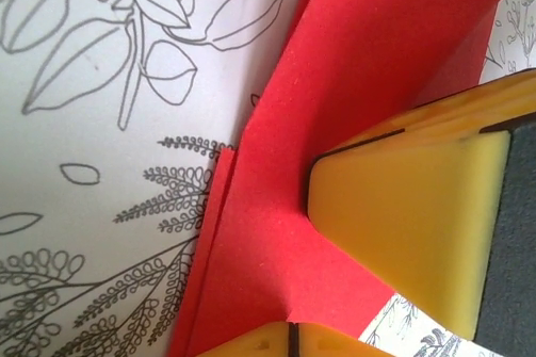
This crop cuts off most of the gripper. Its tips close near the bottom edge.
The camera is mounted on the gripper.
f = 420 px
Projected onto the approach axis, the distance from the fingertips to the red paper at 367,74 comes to 2.8 cm.
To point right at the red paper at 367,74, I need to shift 1.7 cm to the right and 5.4 cm up.
